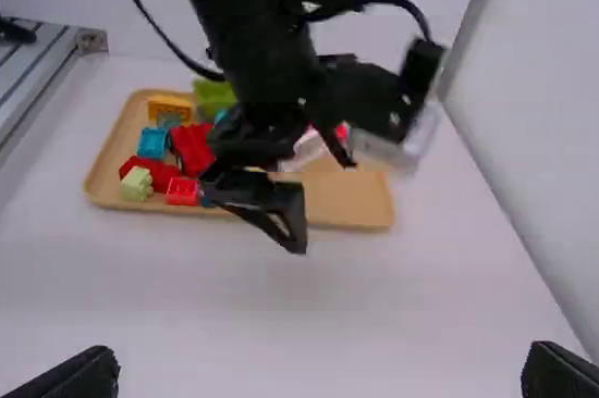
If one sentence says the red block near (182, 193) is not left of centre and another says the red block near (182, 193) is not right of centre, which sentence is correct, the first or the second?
the second

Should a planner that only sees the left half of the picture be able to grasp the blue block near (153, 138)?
yes

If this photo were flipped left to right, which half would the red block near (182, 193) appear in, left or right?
right

